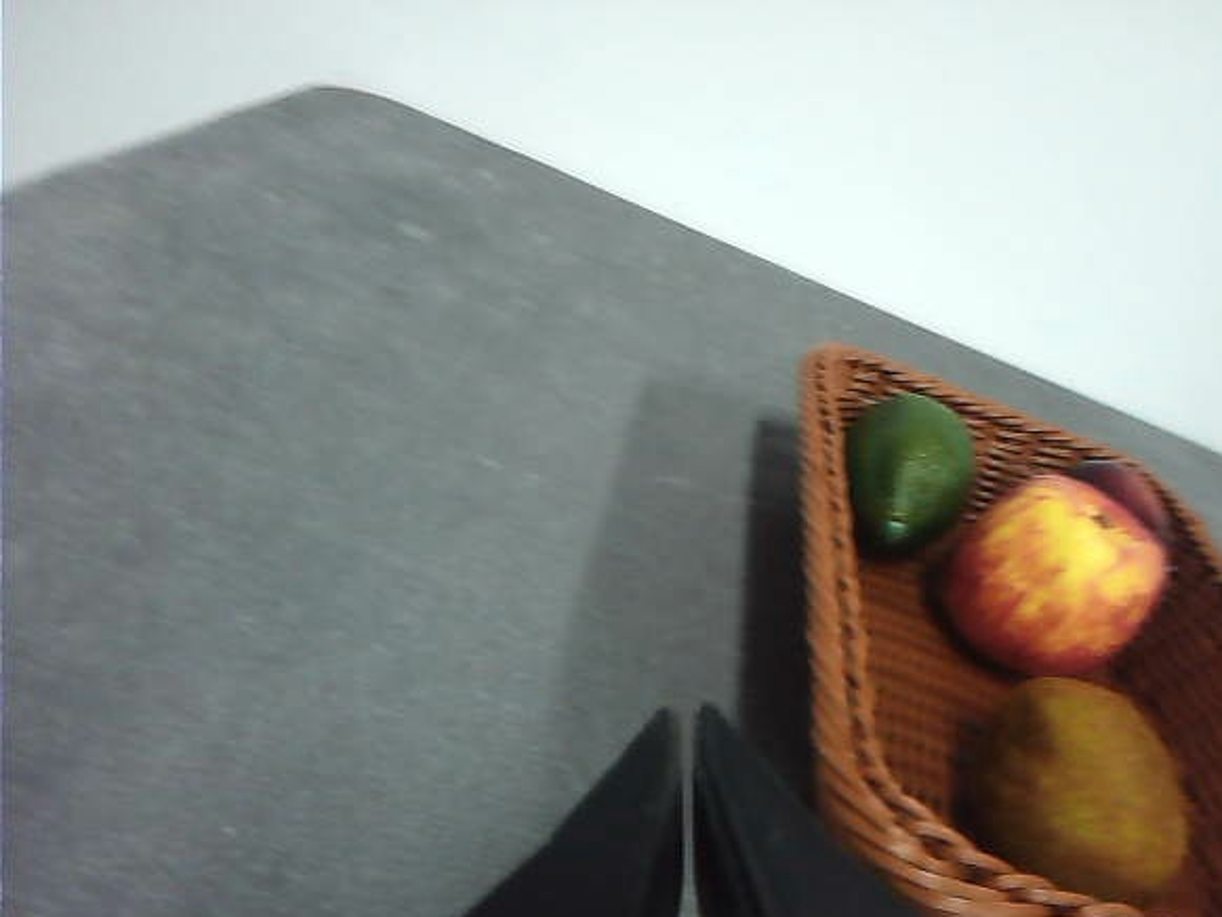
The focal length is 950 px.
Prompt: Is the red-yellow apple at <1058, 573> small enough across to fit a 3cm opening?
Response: Nope.

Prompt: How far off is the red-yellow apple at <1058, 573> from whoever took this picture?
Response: 32.9cm.

